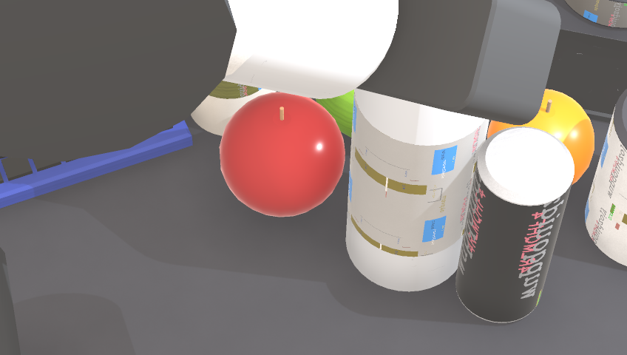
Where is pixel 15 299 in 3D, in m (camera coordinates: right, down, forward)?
(-0.183, 0.075, 0.882)

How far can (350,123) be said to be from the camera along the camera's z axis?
91.7 cm

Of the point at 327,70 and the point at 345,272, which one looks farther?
the point at 345,272

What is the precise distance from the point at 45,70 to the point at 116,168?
53.5 cm

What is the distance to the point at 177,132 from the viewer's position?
0.941 m

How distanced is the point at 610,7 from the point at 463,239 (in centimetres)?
24.3

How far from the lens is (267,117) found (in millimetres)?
876

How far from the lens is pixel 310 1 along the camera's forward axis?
1.586ft

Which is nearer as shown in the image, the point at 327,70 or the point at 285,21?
the point at 285,21

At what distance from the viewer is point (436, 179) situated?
79.4 cm

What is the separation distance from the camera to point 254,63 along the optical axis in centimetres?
48.4

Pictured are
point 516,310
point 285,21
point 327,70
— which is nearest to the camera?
point 285,21

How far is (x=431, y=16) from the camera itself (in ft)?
1.706

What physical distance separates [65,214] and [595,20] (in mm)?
392

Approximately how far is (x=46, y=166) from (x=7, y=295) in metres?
0.201

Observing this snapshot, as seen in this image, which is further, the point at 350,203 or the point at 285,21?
the point at 350,203

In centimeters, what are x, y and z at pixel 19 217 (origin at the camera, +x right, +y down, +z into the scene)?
(-18.7, 2.5, 91.8)

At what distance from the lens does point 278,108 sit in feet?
2.888

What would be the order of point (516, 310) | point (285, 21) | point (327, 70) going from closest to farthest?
point (285, 21)
point (327, 70)
point (516, 310)

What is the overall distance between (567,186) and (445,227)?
90 mm

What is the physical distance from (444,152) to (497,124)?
0.139m

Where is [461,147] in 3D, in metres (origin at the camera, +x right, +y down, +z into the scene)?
(0.080, -0.016, 0.778)

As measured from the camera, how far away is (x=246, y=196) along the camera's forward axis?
2.901ft
